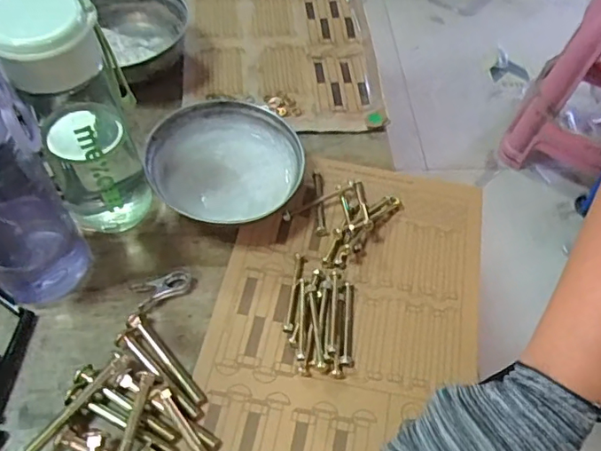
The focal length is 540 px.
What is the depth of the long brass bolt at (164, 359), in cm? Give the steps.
Edge pixels: (131, 315), (206, 403)
Physical span ≈ 9.3 cm
Span in the image = √((206 − 131)² + (403 − 315)²) = 116 px
Distance from the camera = focal length × physical span / span in the image = 540 × 9.3 / 116 = 43.3 cm
